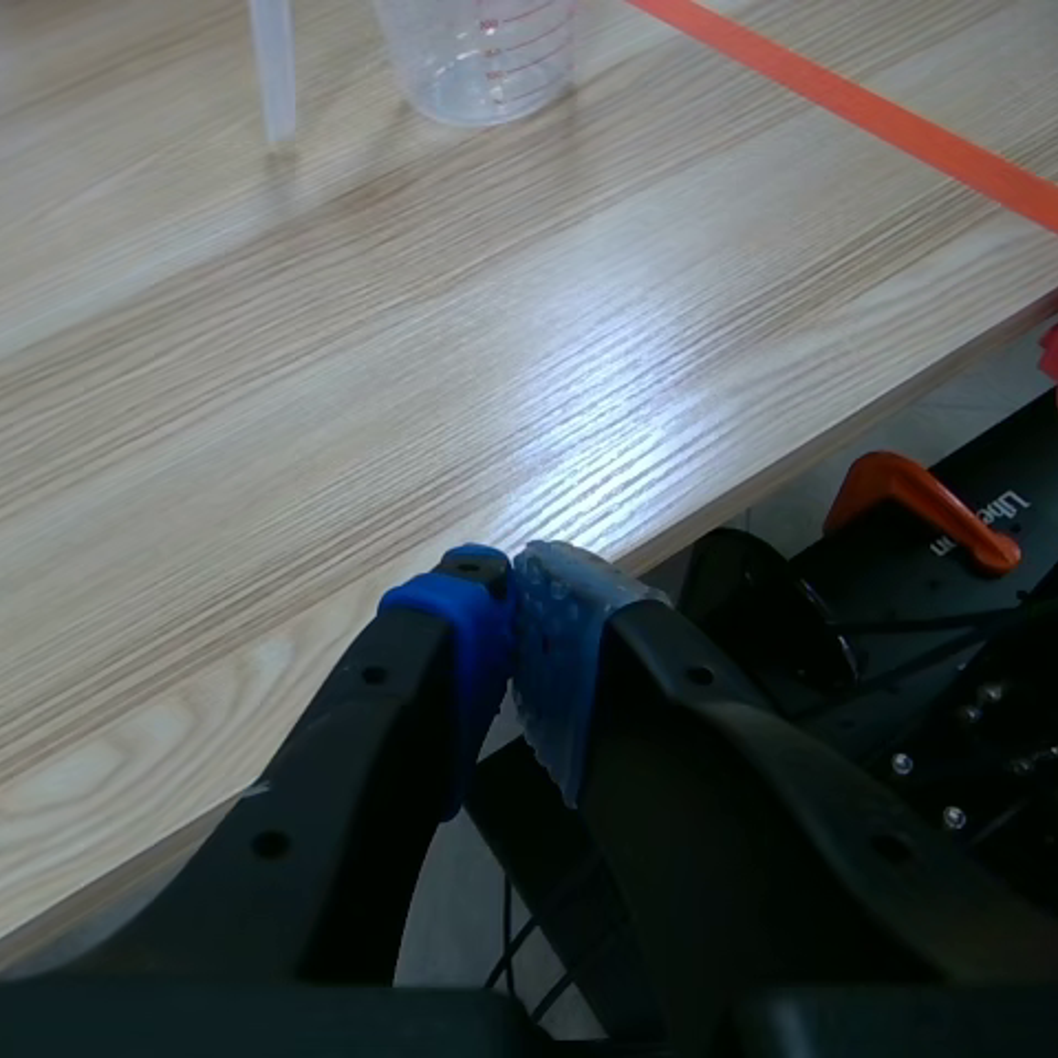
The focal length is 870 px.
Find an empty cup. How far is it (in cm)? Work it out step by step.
Pixel: (481, 49)
Endpoints: (393, 63), (571, 63)
Apparent size = 571 - 393 = 178 px
True size ≈ 7.2 cm
Distance from the camera = focal length · true size / apparent size = 870 · 7.2 / 178 = 35.2 cm
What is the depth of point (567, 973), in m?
0.408
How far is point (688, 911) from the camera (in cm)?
8.3
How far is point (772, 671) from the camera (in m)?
0.449
